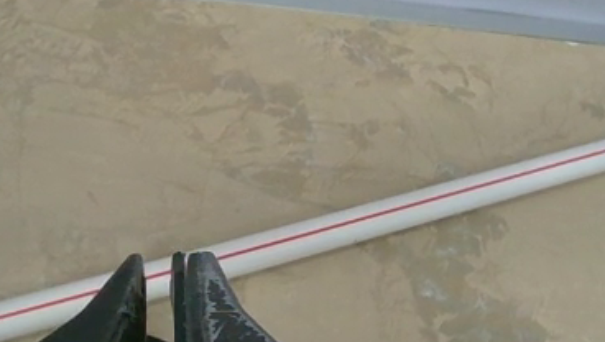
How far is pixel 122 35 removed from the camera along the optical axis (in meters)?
0.552

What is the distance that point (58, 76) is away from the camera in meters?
0.523

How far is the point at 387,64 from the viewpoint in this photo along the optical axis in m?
0.606

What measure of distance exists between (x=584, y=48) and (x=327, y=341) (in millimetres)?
369

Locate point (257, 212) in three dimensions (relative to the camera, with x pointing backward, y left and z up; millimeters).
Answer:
(-521, 35, -30)

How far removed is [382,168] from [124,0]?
24.9 centimetres

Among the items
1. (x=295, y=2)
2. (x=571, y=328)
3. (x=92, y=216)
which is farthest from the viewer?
(x=295, y=2)

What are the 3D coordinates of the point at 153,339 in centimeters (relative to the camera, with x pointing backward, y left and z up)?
(-43.5, 9.4, -10.5)

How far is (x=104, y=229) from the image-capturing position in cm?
48.5

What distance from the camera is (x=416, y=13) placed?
637 mm

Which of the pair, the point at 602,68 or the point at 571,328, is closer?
the point at 571,328

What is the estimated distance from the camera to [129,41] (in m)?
0.552

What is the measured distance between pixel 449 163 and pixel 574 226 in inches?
4.27

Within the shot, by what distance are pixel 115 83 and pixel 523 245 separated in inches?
13.28

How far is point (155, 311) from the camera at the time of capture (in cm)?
46.8

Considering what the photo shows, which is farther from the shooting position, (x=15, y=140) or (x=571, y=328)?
(x=571, y=328)

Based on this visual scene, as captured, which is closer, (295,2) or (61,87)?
(61,87)

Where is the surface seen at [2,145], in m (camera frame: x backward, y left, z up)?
(-0.490, 0.219, 0.019)

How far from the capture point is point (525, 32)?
25.94 inches

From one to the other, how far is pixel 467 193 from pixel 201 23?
24.9cm

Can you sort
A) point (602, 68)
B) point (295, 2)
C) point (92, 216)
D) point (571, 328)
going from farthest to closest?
point (602, 68)
point (295, 2)
point (571, 328)
point (92, 216)

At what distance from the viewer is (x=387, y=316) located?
515 millimetres
